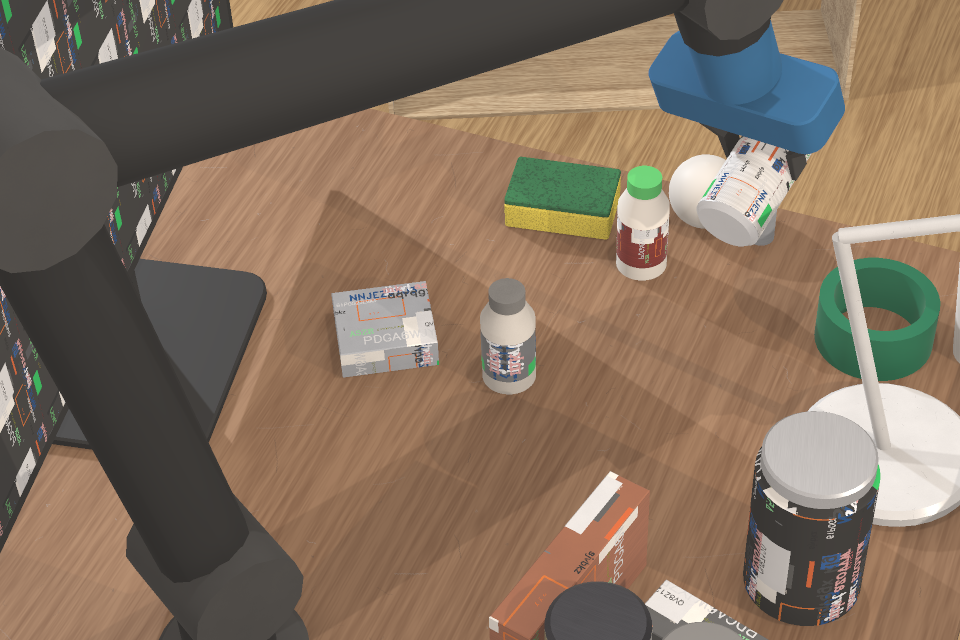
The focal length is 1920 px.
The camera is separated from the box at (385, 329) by 163 centimeters.
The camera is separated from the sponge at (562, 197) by 174 centimeters.
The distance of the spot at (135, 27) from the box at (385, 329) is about 33 centimeters.
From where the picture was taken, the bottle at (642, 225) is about 166 centimeters away.
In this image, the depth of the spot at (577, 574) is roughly 137 centimeters.
